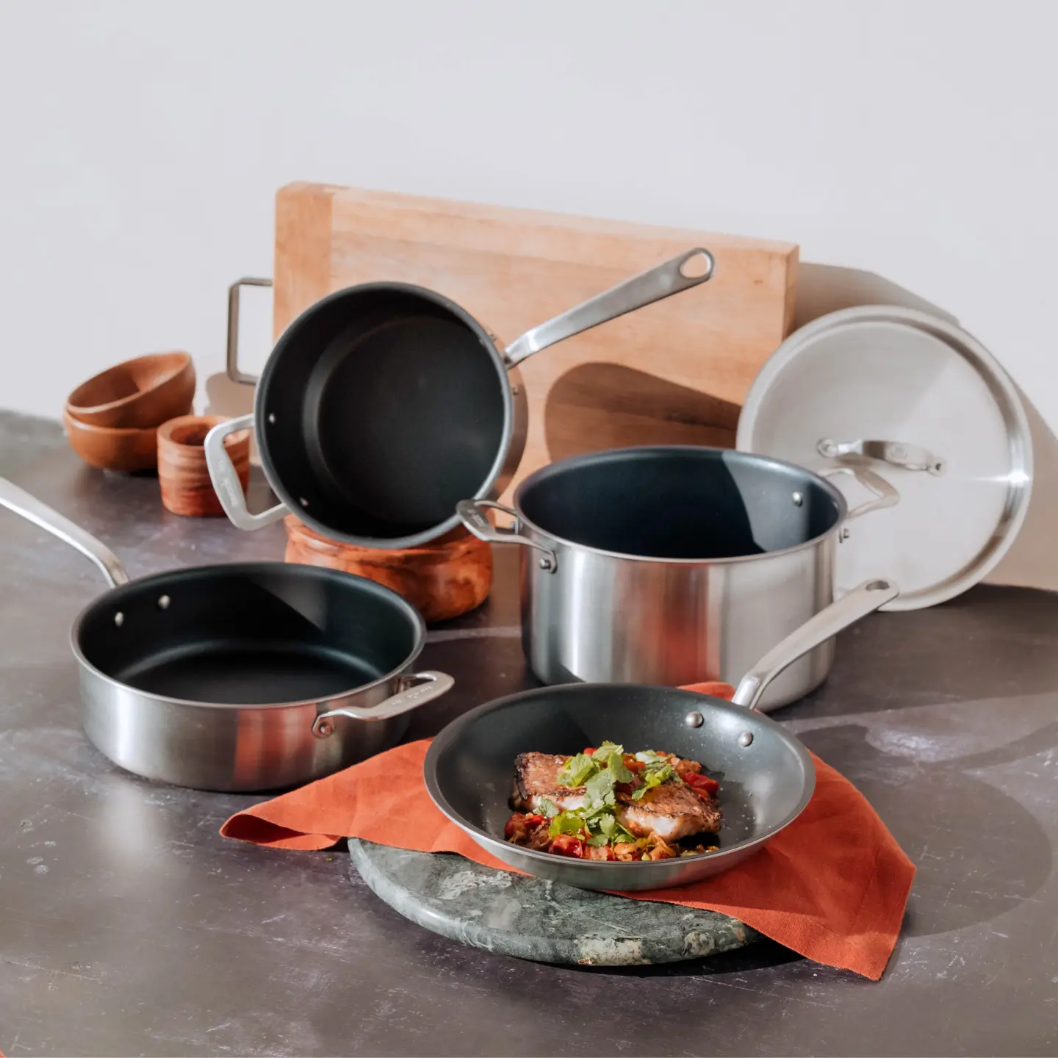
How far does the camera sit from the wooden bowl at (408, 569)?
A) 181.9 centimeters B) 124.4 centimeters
A
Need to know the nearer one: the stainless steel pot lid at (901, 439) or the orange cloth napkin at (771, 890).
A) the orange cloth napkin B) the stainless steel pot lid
A
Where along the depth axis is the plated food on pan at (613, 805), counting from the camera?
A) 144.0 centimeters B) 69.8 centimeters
A
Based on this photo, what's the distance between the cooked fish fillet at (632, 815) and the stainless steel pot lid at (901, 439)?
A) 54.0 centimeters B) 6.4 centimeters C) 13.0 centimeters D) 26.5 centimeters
A
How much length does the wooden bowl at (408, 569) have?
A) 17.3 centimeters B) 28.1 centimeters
A
